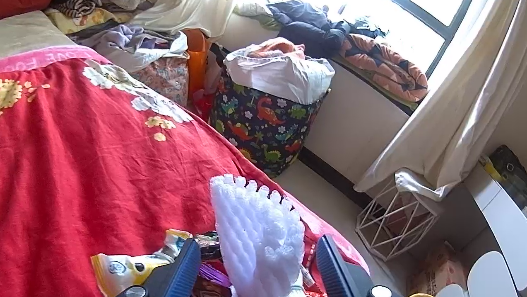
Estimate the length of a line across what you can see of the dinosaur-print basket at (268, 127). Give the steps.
True span ≈ 50.4 cm
Opposite edges: (211, 110), (305, 137)
Span in pixels = sqrt((305 - 211)^2 + (137 - 110)^2) = 98 px
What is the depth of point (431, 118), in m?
1.016
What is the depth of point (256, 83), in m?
1.028
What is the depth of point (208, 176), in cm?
32.2
